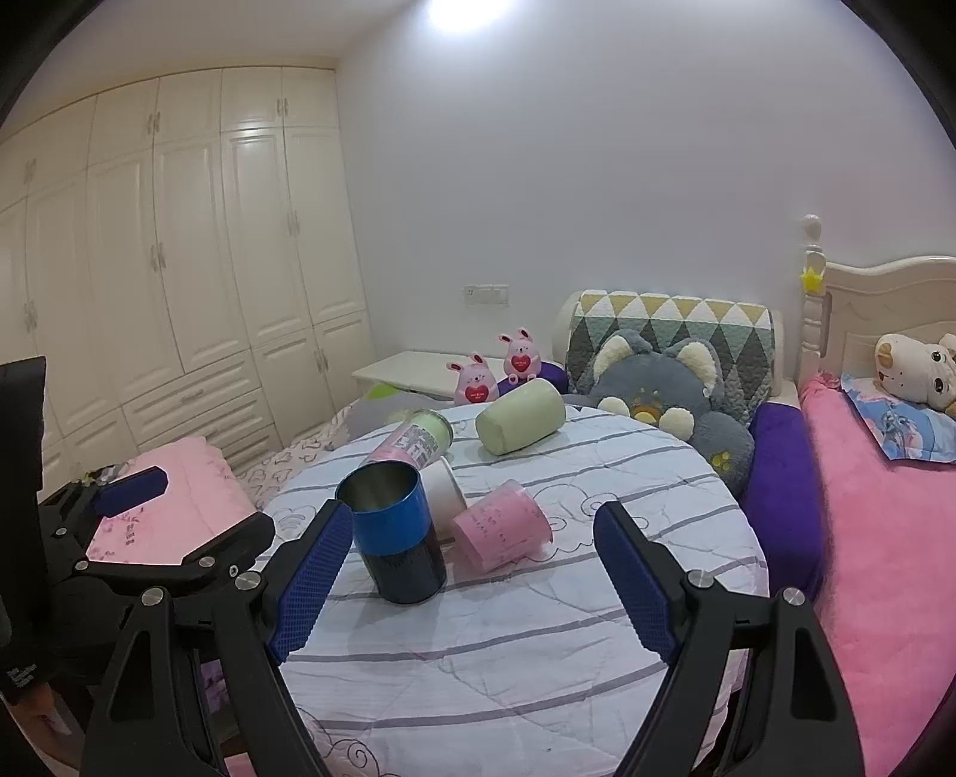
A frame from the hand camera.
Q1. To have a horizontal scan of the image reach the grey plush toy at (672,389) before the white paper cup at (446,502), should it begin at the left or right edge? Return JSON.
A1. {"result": "right"}

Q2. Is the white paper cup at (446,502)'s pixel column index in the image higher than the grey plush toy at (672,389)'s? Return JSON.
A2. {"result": "no"}

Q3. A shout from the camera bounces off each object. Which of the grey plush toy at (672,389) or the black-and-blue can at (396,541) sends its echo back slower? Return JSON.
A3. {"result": "the grey plush toy"}

